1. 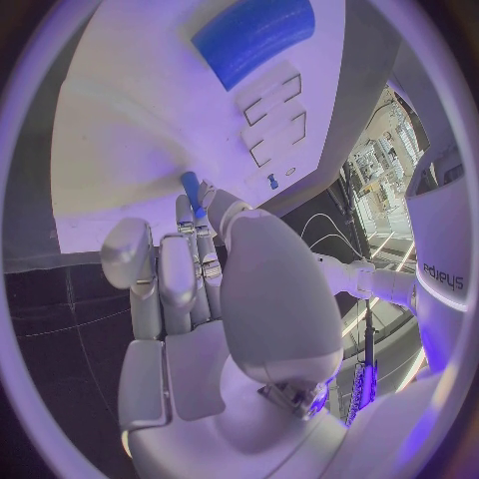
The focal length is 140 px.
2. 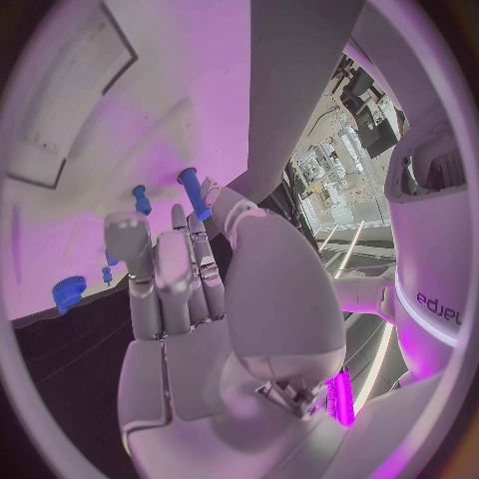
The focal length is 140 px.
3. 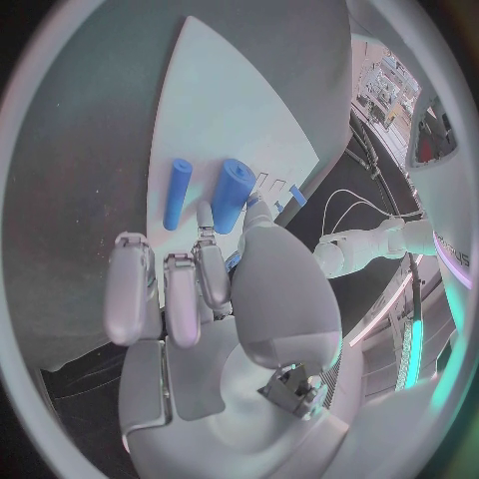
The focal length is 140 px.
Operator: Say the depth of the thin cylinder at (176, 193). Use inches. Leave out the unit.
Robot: 3.5
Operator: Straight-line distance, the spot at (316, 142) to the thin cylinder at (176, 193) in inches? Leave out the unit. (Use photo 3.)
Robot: 10.7
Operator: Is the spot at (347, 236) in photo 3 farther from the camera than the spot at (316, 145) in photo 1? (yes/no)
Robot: yes
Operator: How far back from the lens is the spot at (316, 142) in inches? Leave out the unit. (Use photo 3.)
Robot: 8.5
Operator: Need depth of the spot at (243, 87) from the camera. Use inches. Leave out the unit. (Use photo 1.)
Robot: 3.2
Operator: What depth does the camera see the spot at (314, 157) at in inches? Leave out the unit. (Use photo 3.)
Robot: 10.7
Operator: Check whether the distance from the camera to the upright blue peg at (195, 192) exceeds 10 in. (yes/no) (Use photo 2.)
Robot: no
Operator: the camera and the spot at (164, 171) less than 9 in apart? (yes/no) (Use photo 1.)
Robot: yes
